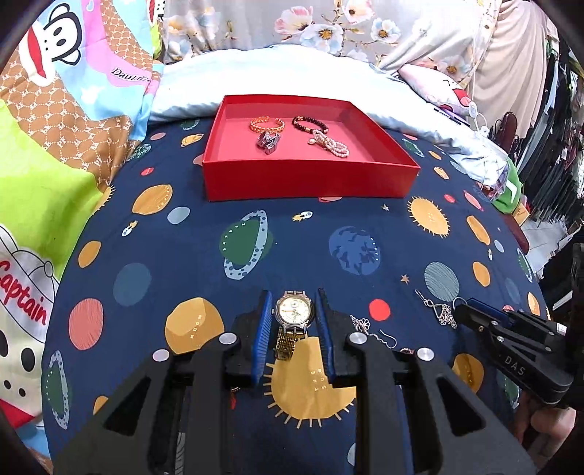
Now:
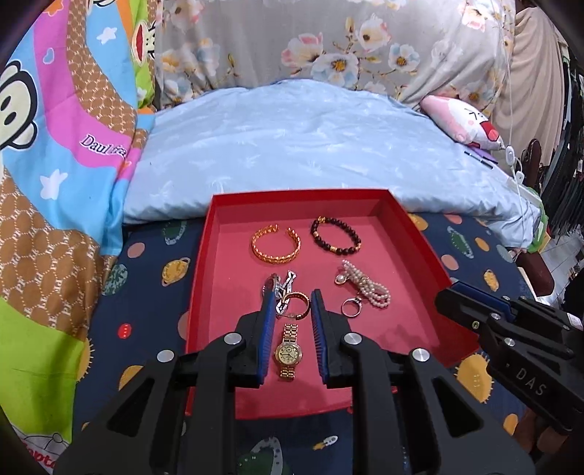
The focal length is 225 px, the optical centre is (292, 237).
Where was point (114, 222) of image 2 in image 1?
[143, 116]
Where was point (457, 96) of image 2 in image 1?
[435, 67]
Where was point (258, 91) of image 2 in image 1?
[252, 52]
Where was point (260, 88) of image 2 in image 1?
[254, 50]
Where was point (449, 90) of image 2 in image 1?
[427, 61]
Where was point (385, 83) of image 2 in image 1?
[367, 52]
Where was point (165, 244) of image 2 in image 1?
[183, 130]
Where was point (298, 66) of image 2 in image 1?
[289, 33]
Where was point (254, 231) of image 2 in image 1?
[251, 120]
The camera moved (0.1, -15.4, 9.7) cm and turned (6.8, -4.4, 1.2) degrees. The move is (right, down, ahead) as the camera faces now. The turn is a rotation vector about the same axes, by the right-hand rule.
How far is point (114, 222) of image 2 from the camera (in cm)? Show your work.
In image 1: (143, 116)
Lens distortion: too large to triangulate
Depth ~ 24.1 cm
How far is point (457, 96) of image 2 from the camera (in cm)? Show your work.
In image 1: (435, 67)
Lens distortion: too large to triangulate
Depth ~ 75.1 cm
